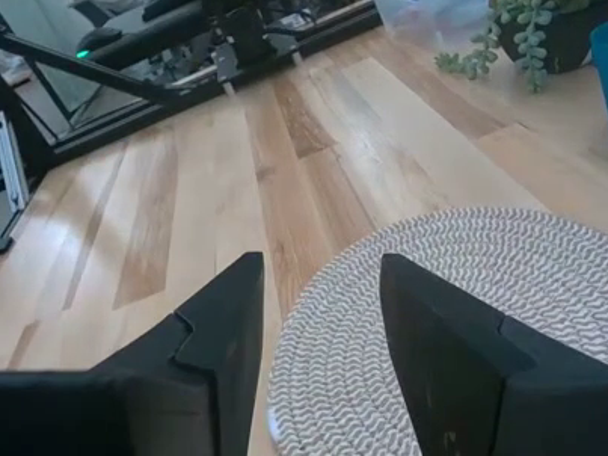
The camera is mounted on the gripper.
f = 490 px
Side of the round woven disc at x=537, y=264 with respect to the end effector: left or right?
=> right
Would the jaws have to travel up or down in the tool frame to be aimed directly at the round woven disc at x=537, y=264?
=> down
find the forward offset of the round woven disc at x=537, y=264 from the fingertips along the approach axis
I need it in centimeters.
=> 12.5cm
